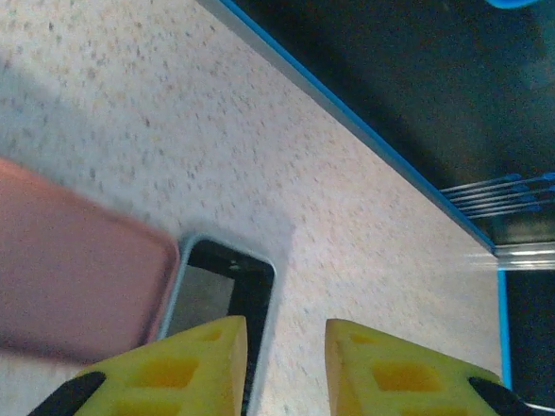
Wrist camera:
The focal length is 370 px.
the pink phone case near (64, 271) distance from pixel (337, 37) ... 282 millimetres
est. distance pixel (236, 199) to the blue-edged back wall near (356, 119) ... 202 millimetres
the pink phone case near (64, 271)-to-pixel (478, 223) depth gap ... 455 millimetres
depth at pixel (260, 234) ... 268 millimetres
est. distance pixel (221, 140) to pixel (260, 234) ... 73 millimetres
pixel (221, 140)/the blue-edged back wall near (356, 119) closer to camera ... pixel (221, 140)
